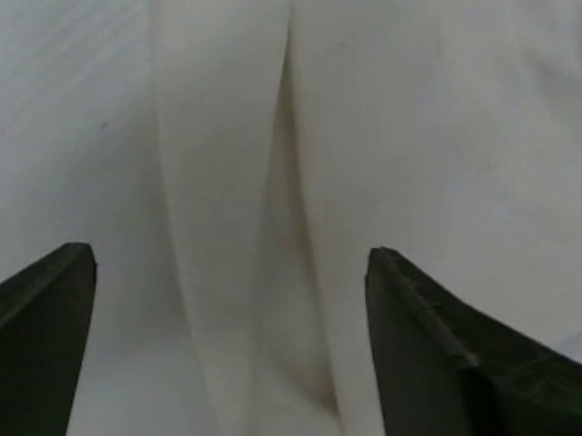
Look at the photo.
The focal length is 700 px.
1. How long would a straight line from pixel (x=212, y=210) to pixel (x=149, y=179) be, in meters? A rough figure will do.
About 0.02 meters
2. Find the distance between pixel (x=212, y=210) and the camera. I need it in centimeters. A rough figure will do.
About 23 centimeters
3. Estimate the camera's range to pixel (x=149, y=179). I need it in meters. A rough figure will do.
About 0.22 meters
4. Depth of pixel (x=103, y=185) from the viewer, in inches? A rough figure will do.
About 9 inches
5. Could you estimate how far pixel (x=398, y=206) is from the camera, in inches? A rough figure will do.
About 10 inches
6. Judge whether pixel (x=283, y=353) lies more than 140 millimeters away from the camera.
Yes
